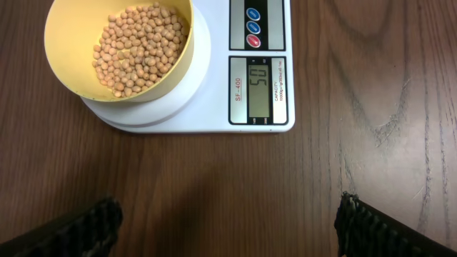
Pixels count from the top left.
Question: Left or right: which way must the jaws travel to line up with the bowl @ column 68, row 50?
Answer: I'd say left.

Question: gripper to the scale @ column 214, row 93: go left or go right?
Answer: Should be left.

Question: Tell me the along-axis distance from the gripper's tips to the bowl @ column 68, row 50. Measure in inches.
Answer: Approx. 5.0 inches.

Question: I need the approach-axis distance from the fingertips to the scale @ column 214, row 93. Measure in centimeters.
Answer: Around 13.9 centimeters forward.

